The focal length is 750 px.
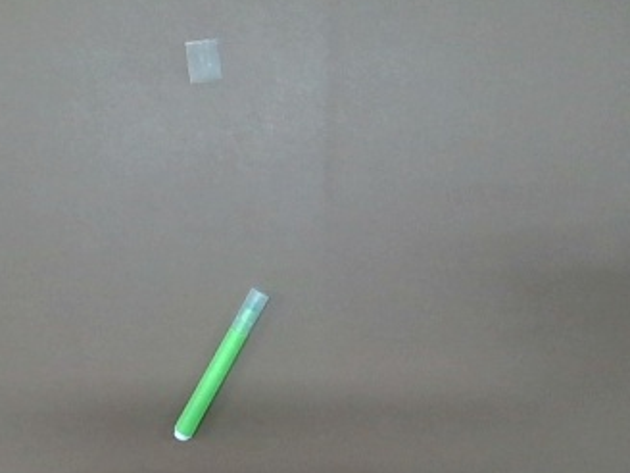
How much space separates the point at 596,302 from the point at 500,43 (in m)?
0.209

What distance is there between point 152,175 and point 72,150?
0.210 feet

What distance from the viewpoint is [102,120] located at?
55.9 centimetres

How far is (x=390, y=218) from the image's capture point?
58.4 centimetres

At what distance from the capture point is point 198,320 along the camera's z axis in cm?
57.2

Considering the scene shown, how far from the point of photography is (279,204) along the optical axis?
57.5 cm

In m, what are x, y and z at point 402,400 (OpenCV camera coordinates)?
(0.068, 0.130, 0.591)

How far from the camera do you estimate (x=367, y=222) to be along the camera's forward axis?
582 millimetres

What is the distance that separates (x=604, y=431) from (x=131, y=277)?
0.393 meters

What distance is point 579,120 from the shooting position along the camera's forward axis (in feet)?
1.951

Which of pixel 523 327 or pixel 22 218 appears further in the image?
pixel 523 327

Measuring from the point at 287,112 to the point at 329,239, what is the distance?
10.0cm

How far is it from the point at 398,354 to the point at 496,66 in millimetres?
226

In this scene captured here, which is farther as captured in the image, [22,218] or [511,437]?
[511,437]

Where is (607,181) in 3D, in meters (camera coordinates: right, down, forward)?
(0.218, -0.039, 0.599)

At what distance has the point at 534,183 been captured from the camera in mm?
593

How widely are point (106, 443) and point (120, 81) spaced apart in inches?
11.05

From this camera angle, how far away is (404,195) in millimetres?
584

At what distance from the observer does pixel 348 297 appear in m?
0.583

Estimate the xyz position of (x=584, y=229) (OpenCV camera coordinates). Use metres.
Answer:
(0.203, -0.003, 0.599)

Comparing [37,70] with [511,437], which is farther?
[511,437]
